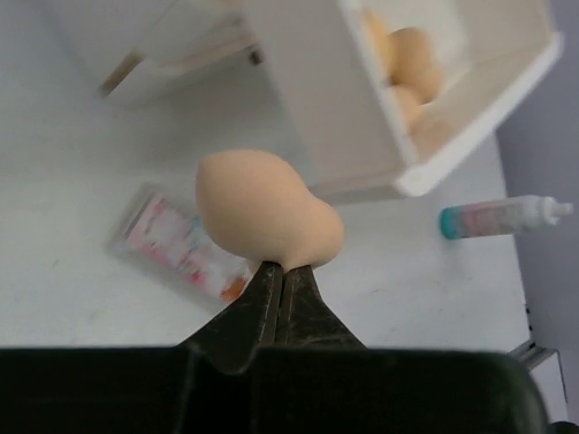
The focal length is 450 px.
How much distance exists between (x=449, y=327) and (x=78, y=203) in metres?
0.473

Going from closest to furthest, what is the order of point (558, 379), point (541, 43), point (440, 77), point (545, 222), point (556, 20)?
point (440, 77), point (541, 43), point (545, 222), point (556, 20), point (558, 379)

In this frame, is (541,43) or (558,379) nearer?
(541,43)

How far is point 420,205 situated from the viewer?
582 mm

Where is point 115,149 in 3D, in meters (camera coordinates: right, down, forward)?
(-0.133, -0.052, 0.351)

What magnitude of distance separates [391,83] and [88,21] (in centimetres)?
20.1

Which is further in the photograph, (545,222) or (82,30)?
(545,222)

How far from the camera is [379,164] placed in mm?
220

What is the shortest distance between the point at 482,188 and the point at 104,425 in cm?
72.7

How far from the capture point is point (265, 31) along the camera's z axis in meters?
0.218

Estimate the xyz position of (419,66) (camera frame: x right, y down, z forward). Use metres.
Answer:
(0.081, -0.094, 0.280)

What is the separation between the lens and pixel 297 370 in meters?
0.033

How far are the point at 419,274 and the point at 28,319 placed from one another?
0.426 meters

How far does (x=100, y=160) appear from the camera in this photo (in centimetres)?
34.3

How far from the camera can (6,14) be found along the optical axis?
31.6 cm

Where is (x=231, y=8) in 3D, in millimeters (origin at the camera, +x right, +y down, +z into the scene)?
(-30, -110, 240)

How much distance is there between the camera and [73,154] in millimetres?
331

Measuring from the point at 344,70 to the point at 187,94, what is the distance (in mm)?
224

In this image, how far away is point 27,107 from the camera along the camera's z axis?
316mm

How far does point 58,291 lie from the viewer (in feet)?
1.032

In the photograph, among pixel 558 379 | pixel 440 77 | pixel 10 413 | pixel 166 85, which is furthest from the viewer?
pixel 558 379

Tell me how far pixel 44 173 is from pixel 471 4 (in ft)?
1.179

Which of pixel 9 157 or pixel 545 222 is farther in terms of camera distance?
pixel 545 222
